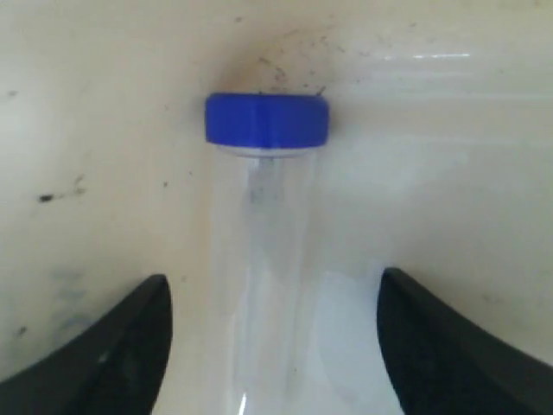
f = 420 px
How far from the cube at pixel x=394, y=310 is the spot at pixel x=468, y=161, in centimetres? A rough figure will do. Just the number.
Cube not found
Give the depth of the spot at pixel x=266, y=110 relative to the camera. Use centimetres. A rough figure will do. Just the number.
10
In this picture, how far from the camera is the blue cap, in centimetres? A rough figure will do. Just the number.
10
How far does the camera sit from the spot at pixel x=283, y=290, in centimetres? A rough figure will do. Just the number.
14
